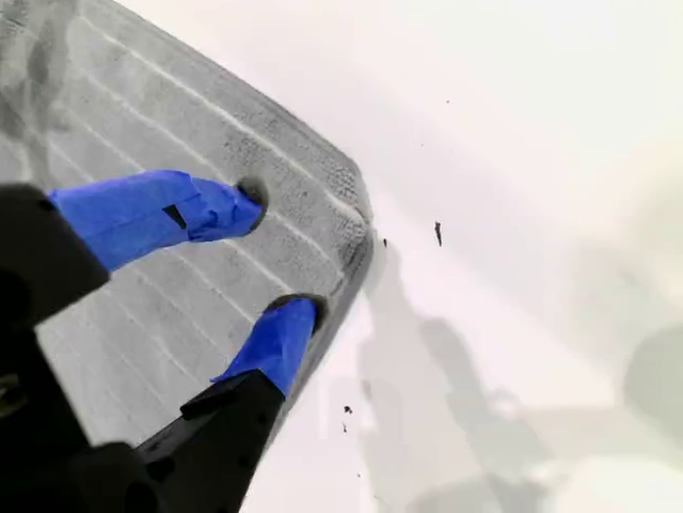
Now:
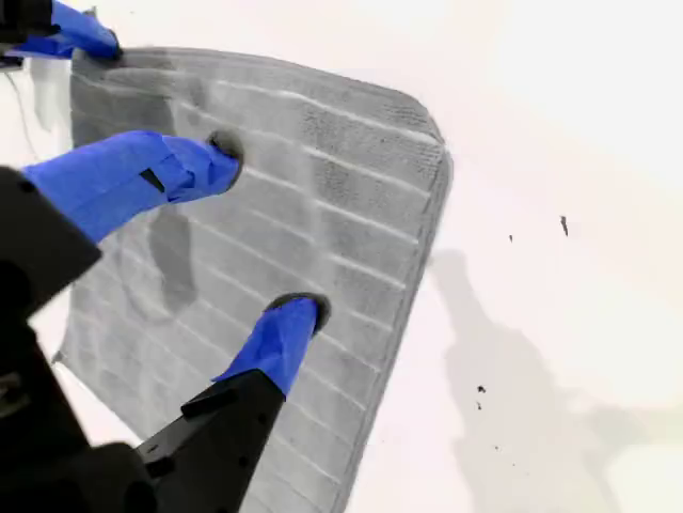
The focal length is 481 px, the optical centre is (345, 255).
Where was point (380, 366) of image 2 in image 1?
hidden
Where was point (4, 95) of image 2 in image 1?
out of view
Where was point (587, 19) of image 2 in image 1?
out of view
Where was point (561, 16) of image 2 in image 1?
out of view
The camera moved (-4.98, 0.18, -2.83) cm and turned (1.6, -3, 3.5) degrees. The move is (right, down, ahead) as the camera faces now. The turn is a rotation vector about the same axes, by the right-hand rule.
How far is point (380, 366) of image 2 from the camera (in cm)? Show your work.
Match in image 1: hidden, so can't triangulate
Depth ~ 26.2 cm
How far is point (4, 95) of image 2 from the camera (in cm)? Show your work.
Match in image 1: out of view, so can't triangulate
Depth ~ 50.5 cm
